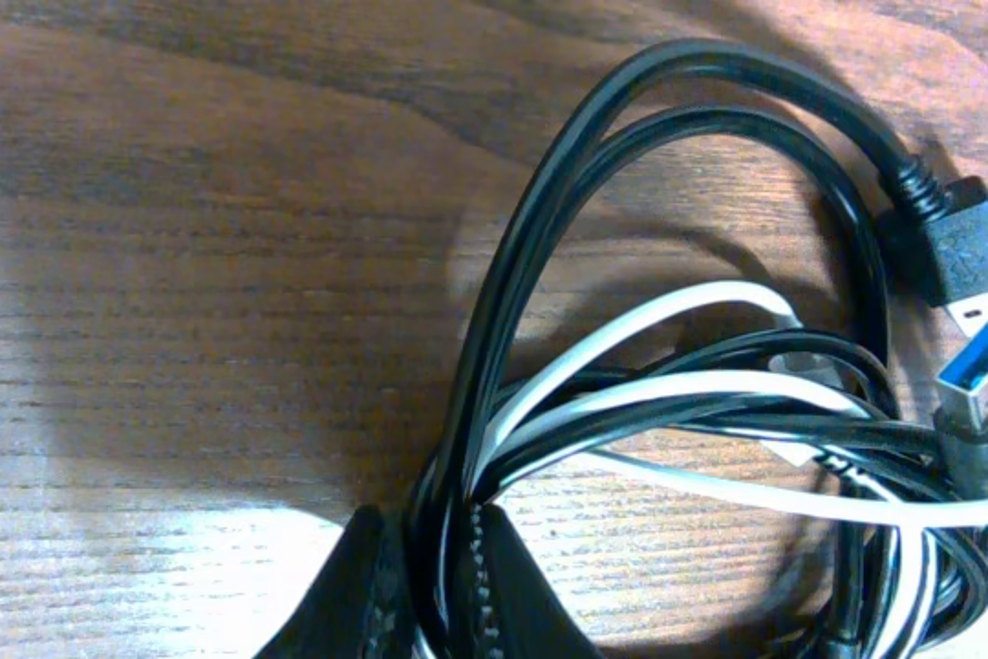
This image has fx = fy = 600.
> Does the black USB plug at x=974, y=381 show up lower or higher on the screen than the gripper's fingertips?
higher
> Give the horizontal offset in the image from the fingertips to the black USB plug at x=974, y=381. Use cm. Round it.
9 right
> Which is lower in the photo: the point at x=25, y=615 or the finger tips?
the point at x=25, y=615
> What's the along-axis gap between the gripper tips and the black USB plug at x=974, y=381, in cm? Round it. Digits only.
1
